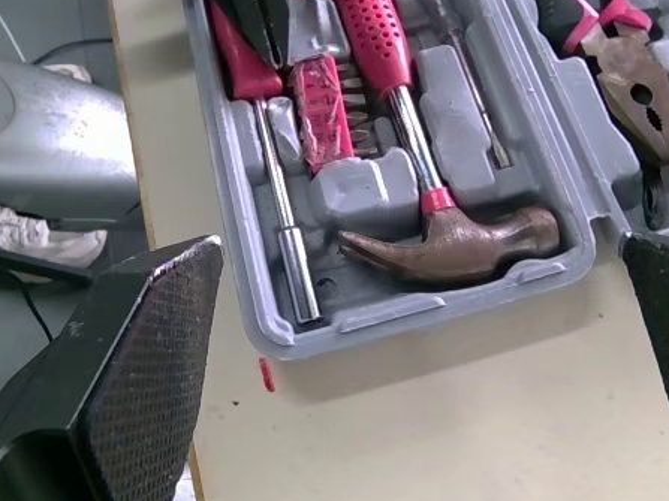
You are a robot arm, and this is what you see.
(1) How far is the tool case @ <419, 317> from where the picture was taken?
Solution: 19cm
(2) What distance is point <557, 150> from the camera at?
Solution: 20cm
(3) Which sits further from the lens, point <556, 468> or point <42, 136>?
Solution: point <42, 136>
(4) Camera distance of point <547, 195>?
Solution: 20cm
